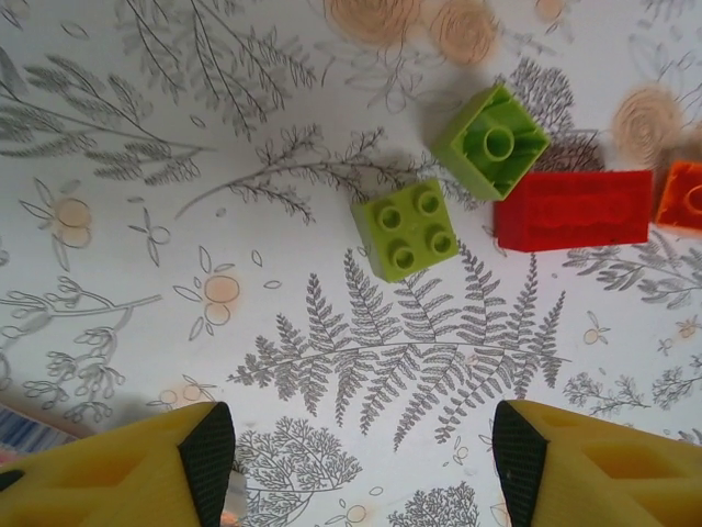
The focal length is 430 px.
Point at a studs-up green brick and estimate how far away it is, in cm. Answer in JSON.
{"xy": [406, 230], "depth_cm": 16.2}
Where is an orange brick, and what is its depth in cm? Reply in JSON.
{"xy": [682, 197], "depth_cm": 20.1}
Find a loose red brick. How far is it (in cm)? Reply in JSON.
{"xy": [573, 210], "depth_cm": 17.6}
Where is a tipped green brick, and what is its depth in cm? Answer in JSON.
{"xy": [490, 142], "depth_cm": 17.1}
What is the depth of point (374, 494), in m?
0.20
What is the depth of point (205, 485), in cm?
7.9
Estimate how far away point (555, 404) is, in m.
0.22
